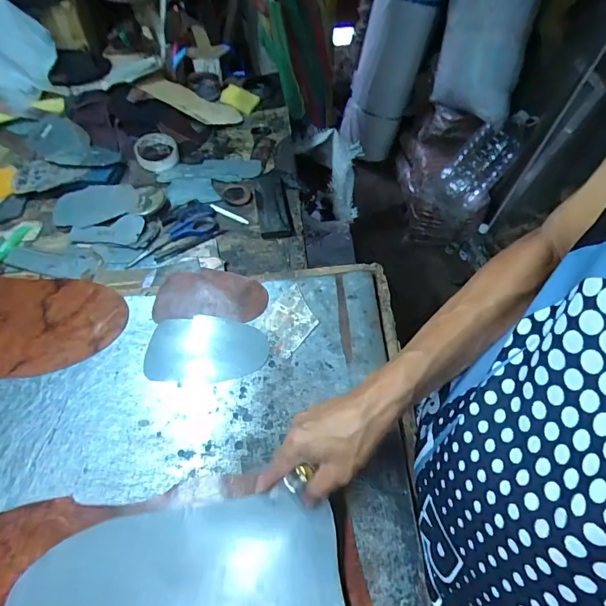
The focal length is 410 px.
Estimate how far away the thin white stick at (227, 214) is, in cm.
73.2
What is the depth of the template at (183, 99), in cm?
95.5
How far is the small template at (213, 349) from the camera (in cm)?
54.5
